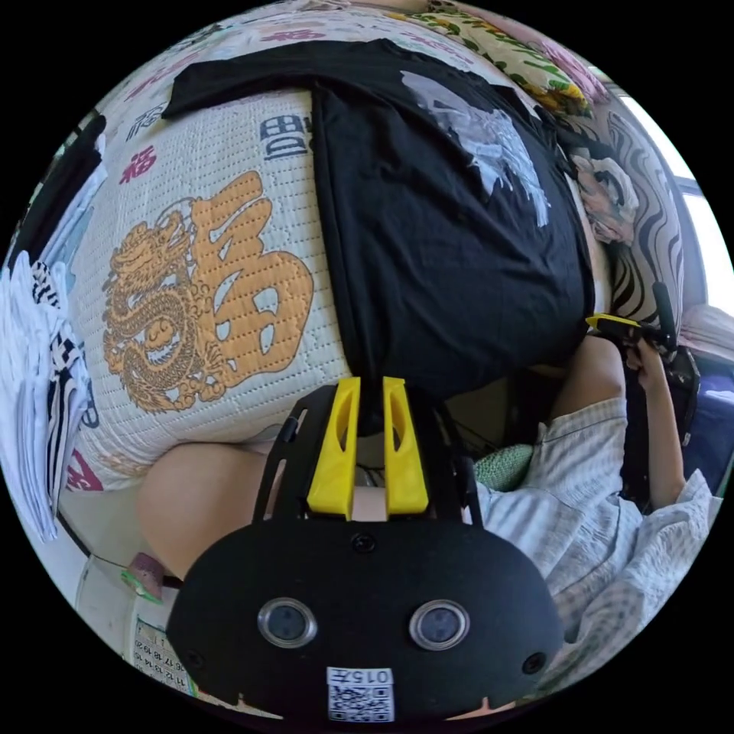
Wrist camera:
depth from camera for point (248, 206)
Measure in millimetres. 117 millimetres, roughly.
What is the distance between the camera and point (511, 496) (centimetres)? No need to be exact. That's 21 centimetres.
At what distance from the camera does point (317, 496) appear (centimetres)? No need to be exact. 6 centimetres from the camera.
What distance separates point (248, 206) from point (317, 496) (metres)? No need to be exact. Roughly 0.19 metres in a straight line.
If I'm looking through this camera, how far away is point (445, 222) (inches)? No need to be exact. 6 inches.
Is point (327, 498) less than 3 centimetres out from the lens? No
